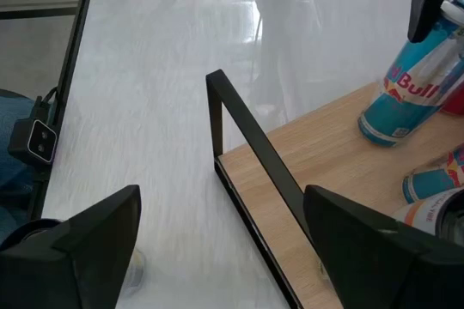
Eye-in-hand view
Hand frame: the can seen at (433, 61)'s up/down offset from the tool axis? Answer in cm. Round it. Tell me briefly.
Answer: 5 centimetres up.
What is the two-direction offset between the gripper axis and the canned beverage seen at (441, 215)? Answer in cm. Round it. Tell me briefly.
Answer: Just 10 centimetres to the right and 1 centimetre down.
How far away is the long light-wood shelf board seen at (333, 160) from the hand's fingertips? Answer in cm. Round it. Answer in a sentence.
Answer: The fingertips are 22 centimetres from the long light-wood shelf board.
is the can seen at (433, 61) more right than the gripper fingers
Answer yes or no.
Answer: Yes.
How much more forward travel do the fingers need to be level with the can seen at (433, 61)? Answer in cm. Round it. Tell me briefly.
Answer: Looks like 12 centimetres.
